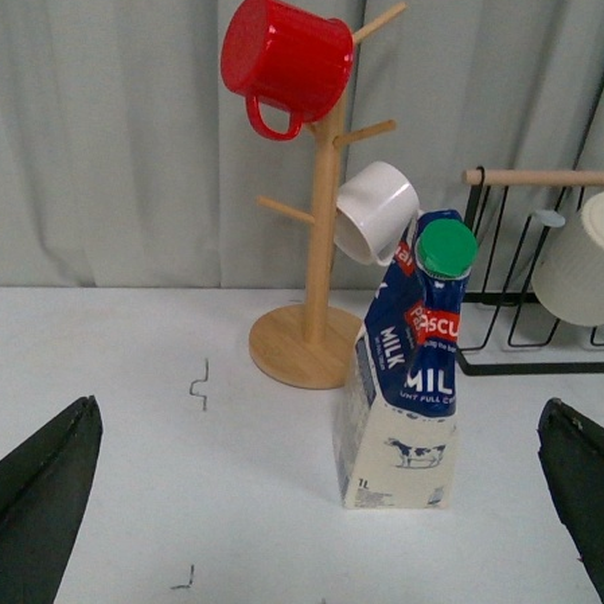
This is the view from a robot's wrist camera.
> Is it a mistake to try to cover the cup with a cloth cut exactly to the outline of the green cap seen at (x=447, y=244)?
yes
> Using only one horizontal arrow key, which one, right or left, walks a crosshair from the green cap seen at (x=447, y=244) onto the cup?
left
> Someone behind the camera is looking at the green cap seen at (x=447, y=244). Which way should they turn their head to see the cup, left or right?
left
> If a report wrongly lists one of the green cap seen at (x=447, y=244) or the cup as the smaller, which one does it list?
the cup
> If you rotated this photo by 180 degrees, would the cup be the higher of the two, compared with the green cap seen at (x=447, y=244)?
no
